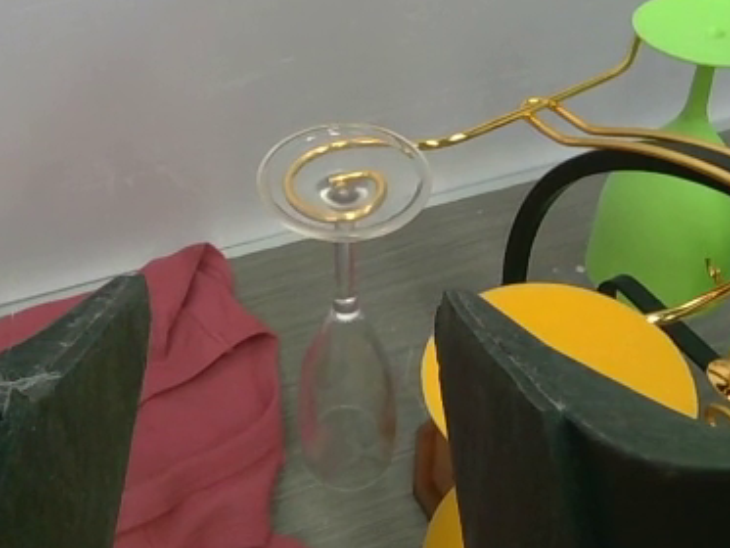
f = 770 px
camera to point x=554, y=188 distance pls 36 centimetres
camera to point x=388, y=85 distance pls 60 centimetres
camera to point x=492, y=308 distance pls 13 centimetres
